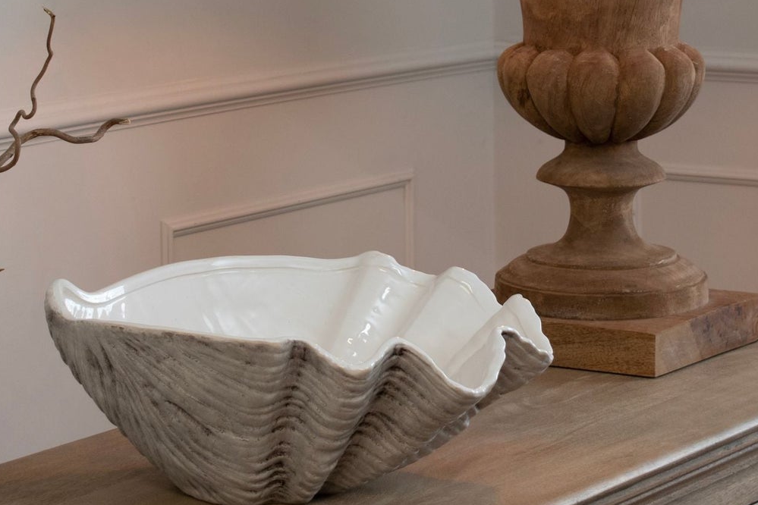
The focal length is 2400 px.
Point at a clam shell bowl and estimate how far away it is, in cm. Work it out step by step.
Position in the image: (293, 367)
Endpoints: (73, 371), (551, 358)
Size in the image = √((551 − 73)² + (371 − 358)²) = 478 px
Physical size ≈ 34.7 cm
Depth = focal length × physical size / size in the image = 2400 × 34.7 / 478 = 174.2 cm
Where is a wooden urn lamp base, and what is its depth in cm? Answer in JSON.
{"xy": [604, 114], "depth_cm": 213.6}
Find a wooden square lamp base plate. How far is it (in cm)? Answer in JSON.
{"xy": [660, 337], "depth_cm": 207.7}
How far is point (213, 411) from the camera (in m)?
1.713
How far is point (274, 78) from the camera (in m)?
2.516
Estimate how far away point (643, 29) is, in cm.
215.2
